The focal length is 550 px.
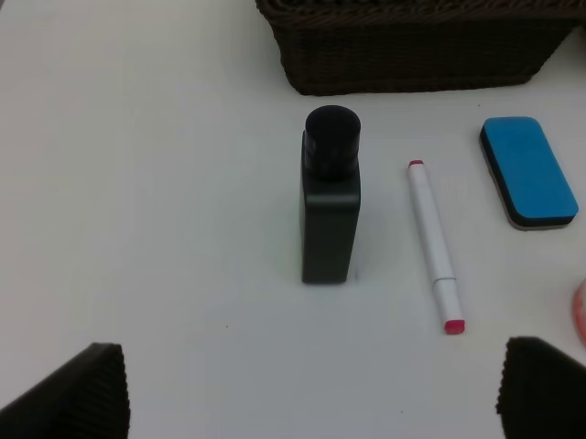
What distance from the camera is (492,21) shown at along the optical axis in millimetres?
458

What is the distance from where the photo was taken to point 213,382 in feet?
1.211

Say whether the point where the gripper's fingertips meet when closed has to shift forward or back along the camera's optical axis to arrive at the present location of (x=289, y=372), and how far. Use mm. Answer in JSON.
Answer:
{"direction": "forward", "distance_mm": 251}

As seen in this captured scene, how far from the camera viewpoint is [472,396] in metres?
0.369

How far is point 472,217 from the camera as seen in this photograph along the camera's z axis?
45.4cm

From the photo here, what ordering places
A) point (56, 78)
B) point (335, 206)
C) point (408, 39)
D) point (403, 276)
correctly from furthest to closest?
point (56, 78), point (408, 39), point (403, 276), point (335, 206)

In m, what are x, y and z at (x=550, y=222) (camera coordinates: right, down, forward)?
(0.199, 0.001, 0.441)

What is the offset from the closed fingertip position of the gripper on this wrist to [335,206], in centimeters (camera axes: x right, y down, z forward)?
(1.9, -4.0, 20.8)

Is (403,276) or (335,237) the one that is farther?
(403,276)

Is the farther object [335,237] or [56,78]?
[56,78]

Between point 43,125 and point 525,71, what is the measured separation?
1.446 feet

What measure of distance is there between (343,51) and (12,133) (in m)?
0.298

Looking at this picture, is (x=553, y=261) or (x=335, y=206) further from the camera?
(x=553, y=261)

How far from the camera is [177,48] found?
1.864 feet

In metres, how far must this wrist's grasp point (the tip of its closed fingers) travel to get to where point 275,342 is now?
0.269

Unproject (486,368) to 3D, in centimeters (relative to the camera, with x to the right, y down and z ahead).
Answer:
(12.7, 9.9, 37.9)

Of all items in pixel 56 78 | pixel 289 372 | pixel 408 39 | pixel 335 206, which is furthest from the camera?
pixel 56 78

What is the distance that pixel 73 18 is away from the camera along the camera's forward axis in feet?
1.939

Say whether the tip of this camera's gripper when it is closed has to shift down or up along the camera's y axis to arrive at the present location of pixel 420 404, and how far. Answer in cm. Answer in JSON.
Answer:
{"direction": "down", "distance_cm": 8.9}

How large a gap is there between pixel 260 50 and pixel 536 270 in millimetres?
338

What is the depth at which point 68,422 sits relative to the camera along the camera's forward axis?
9.2 centimetres

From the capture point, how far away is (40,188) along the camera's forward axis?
0.458 meters

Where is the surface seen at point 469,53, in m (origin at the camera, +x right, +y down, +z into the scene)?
(0.150, -0.148, 0.492)

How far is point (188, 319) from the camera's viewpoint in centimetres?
39.5

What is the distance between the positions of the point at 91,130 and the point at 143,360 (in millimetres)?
229

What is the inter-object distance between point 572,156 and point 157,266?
366 mm
